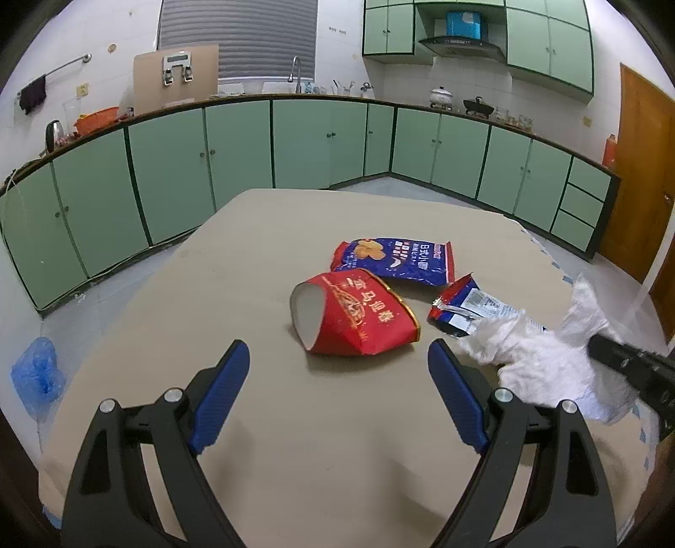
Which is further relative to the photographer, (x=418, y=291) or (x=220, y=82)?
(x=220, y=82)

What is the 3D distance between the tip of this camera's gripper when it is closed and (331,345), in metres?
0.05

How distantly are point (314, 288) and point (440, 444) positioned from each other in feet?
0.46

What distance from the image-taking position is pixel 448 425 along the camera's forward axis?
14.2 centimetres

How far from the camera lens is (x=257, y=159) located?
1.46 meters

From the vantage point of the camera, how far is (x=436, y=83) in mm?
2139

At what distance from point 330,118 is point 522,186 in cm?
162.6

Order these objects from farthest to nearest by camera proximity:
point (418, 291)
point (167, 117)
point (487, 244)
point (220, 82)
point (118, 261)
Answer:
1. point (220, 82)
2. point (118, 261)
3. point (167, 117)
4. point (487, 244)
5. point (418, 291)

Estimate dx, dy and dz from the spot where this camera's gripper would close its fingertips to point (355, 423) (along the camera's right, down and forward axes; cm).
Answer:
(0.9, 6.1, 1.8)

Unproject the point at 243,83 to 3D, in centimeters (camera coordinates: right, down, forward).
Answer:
(-77.4, -152.1, 151.4)

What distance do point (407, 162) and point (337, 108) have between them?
3.180ft

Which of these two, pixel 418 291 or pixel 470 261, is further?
pixel 470 261

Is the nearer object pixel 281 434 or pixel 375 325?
pixel 281 434

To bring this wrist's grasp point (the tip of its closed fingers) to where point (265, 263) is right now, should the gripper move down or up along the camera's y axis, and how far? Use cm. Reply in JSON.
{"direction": "up", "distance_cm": 5.0}

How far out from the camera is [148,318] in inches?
8.40

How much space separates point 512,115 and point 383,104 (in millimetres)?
1201

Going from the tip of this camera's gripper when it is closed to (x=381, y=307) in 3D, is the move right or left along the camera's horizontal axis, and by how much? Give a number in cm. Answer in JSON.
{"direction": "right", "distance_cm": 3.0}

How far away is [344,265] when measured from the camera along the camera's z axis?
0.27 m

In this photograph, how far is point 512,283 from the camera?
0.887 ft

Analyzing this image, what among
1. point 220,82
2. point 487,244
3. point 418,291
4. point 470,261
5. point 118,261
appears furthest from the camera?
point 220,82

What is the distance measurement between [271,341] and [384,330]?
9.3 centimetres

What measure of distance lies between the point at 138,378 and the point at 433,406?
0.24 m

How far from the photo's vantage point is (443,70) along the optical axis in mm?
2008

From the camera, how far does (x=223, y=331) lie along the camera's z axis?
209 mm

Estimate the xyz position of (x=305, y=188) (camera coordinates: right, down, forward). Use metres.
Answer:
(-0.270, -0.657, 1.847)

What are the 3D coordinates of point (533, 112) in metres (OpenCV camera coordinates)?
(1.860, -1.587, 1.606)

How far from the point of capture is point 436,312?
0.710ft
